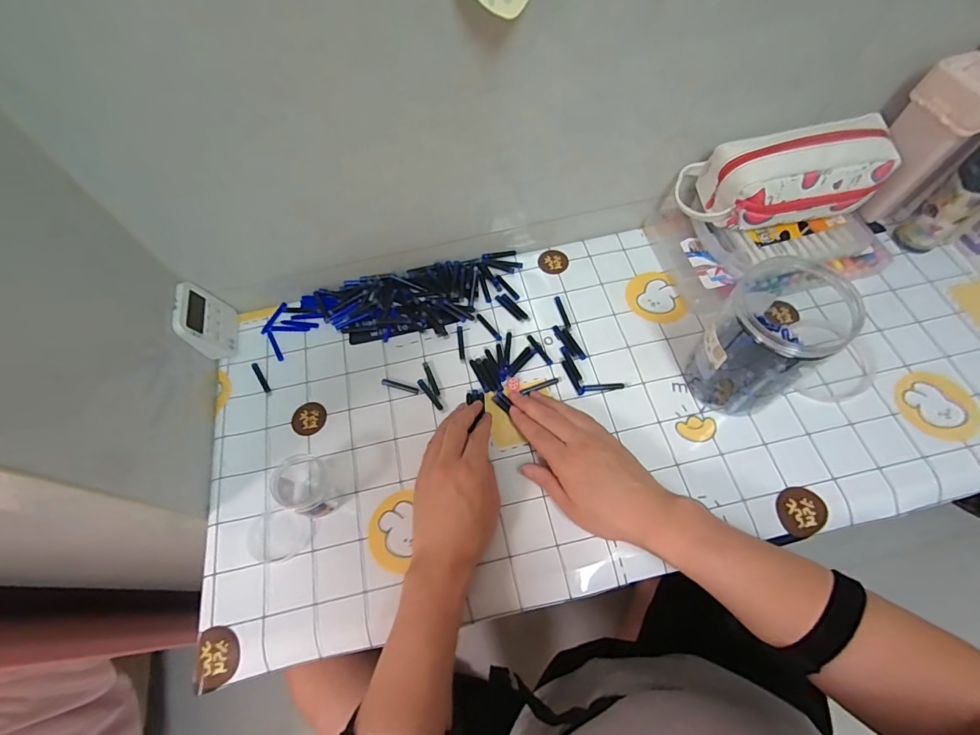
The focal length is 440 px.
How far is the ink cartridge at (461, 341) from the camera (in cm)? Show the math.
Endpoints: (459, 325), (462, 361)
Physical span ≈ 4.5 cm
Span in the image = √((462 − 459)² + (361 − 325)²) = 36 px
Depth = focal length × physical span ÷ span in the image = 440 × 4.5 ÷ 36 = 55.0 cm
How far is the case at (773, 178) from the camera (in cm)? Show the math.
Endpoints: (675, 201), (899, 154)
Physical span ≈ 26.2 cm
Span in the image = √((899 − 675)² + (201 − 154)²) = 229 px
Depth = focal length × physical span ÷ span in the image = 440 × 26.2 ÷ 229 = 50.3 cm
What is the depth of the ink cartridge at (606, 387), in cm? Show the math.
Endpoints: (582, 388), (625, 386)
Physical span ≈ 4.9 cm
Span in the image = √((625 − 582)² + (388 − 386)²) = 43 px
Depth = focal length × physical span ÷ span in the image = 440 × 4.9 ÷ 43 = 50.1 cm
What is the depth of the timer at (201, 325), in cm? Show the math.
Endpoints: (174, 303), (238, 344)
Physical span ≈ 9.1 cm
Span in the image = √((238 − 174)² + (344 − 303)²) = 76 px
Depth = focal length × physical span ÷ span in the image = 440 × 9.1 ÷ 76 = 52.7 cm
